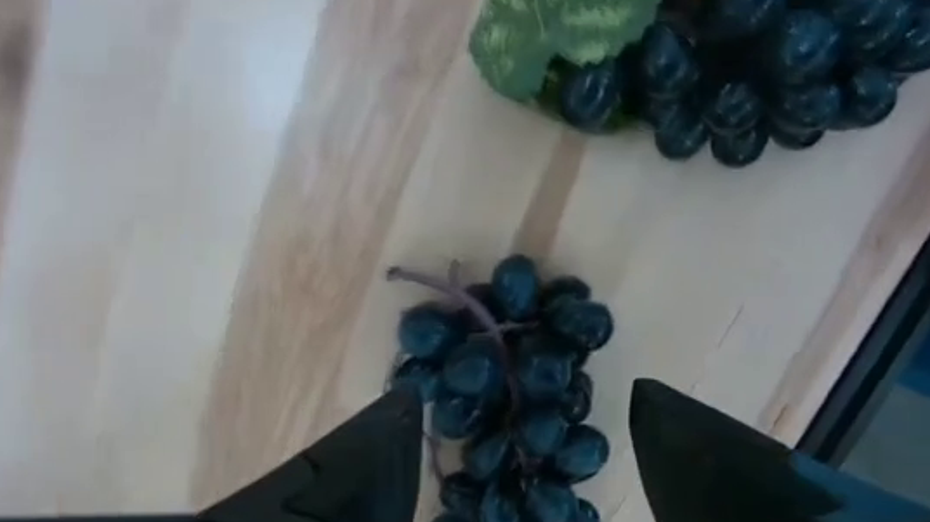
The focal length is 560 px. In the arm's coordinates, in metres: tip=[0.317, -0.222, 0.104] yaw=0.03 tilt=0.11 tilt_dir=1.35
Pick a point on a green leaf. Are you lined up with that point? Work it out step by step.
Green leaf: pixel (535, 26)
Spot straight below the gripper: (498, 305)
Gap right in the image ≈ 0.007 m
Gap up in the image ≈ 0.082 m
Image right, in the arm's axes = (cos(yaw), sin(yaw)) = (cos(0.03), sin(0.03)) = (1.000, 0.030)
Image up, in the arm's axes = (-sin(yaw), cos(yaw)) = (-0.030, 1.000)
Move = gap right × image right + gap up × image up = 0.007 × (1.000, 0.030) + 0.082 × (-0.030, 1.000) = (0.005, 0.082) m
Goal = tip + move = (0.317, -0.222) + (0.005, 0.082) = (0.322, -0.140) m
Length of the move = √(0.005² + 0.082²) = 0.082 m
Lined up (within 0.02 m)? 0.082 ≥ 0.02, so no
